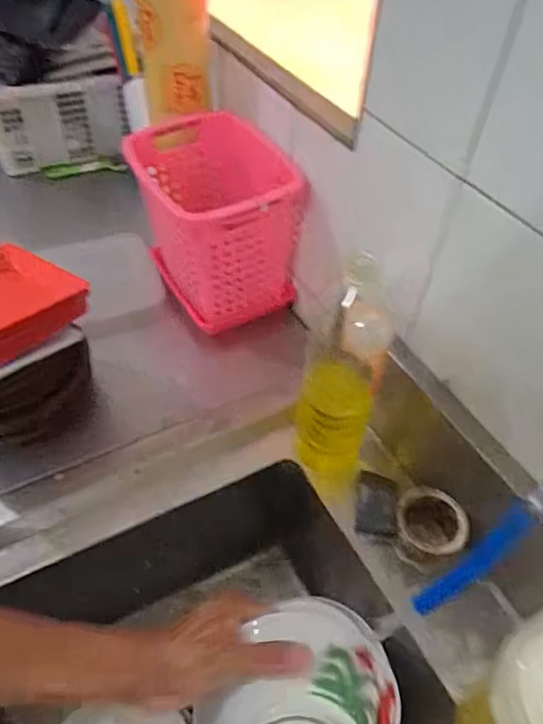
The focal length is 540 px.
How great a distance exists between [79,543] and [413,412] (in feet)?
1.422

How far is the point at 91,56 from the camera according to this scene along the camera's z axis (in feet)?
3.495

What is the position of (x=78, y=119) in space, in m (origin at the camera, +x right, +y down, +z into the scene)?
(-0.369, -0.463, 1.030)

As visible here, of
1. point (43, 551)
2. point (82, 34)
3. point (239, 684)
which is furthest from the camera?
point (82, 34)

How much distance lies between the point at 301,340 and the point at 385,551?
1.181ft

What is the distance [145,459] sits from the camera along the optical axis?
682 millimetres

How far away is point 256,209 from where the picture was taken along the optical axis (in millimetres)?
663

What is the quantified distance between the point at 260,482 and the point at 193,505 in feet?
0.287

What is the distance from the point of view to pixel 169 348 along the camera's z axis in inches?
33.82

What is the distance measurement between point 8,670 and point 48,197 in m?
1.049

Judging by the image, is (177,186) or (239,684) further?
(177,186)

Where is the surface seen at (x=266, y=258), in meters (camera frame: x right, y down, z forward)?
(-0.008, -0.146, 0.761)

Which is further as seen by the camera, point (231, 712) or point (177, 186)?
point (177, 186)

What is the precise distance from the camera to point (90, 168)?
3.613 ft

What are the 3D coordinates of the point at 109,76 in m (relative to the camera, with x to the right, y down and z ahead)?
(-0.304, -0.535, 1.011)

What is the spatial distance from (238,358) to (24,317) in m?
0.357

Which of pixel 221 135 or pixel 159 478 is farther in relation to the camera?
pixel 221 135

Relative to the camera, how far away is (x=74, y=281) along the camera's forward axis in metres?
0.638

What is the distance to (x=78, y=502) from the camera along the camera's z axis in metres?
0.645

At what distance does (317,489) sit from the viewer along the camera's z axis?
65.8 cm

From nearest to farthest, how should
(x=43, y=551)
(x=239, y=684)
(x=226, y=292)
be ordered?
1. (x=239, y=684)
2. (x=43, y=551)
3. (x=226, y=292)

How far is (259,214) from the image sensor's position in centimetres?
67.6

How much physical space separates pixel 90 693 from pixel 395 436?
453mm
